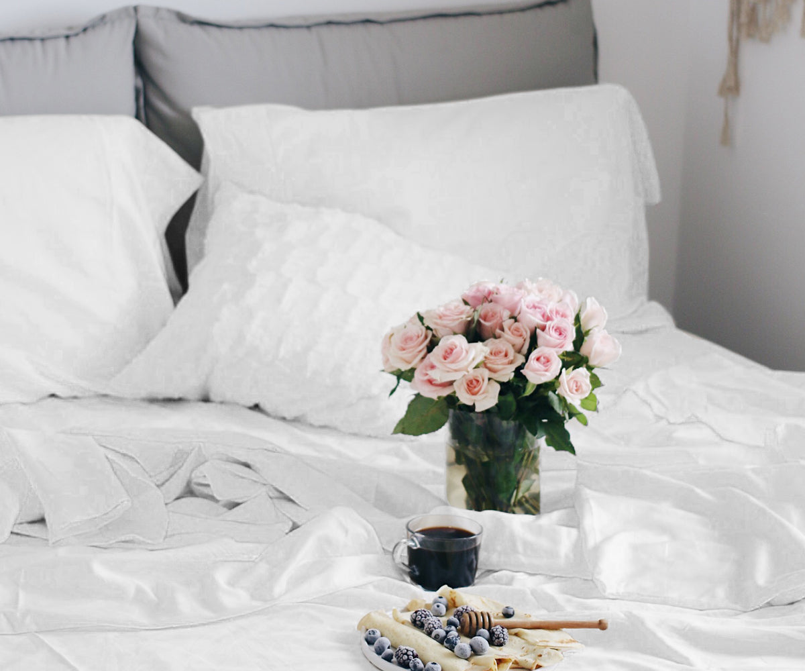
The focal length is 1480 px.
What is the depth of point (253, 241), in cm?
222.1
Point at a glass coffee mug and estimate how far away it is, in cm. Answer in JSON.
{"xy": [439, 551], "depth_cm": 165.1}
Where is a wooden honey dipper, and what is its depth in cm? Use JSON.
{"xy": [522, 623], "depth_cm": 153.3}
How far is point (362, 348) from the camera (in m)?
2.093
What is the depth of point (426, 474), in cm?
194.2
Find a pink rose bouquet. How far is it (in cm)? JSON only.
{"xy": [503, 358], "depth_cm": 172.6}
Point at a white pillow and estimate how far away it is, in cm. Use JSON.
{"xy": [465, 178], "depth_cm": 244.9}
